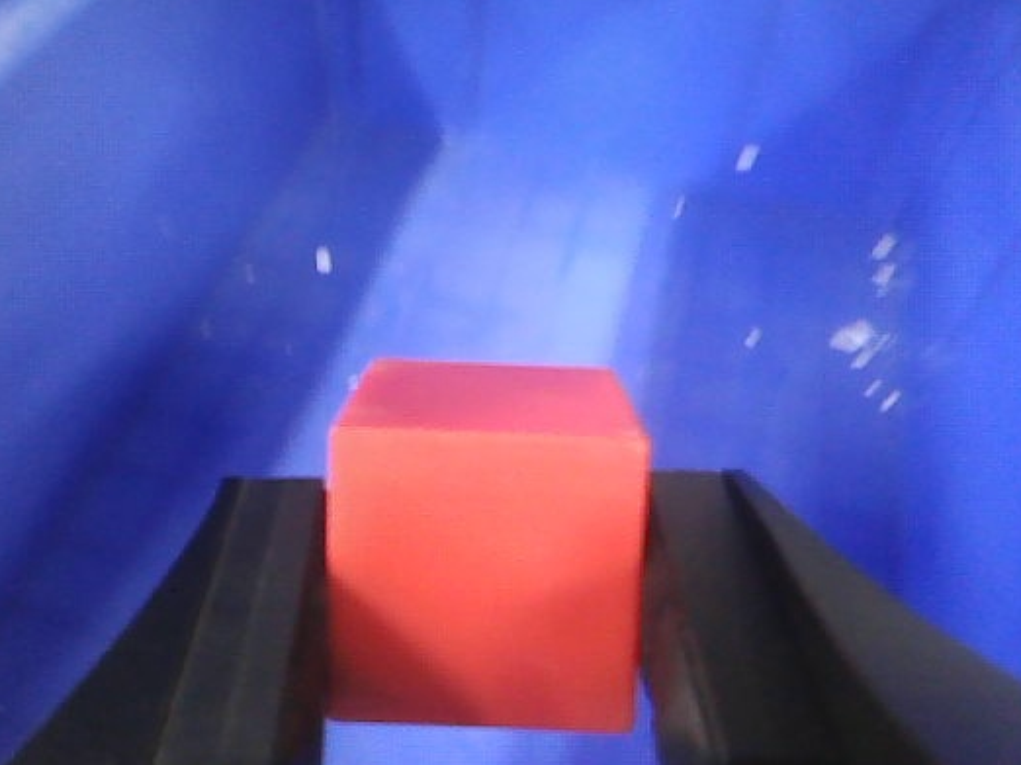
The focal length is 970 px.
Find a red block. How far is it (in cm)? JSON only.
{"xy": [488, 486], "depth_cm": 10.1}
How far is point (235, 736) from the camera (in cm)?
7.2
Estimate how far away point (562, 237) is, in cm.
47.5
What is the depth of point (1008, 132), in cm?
36.5
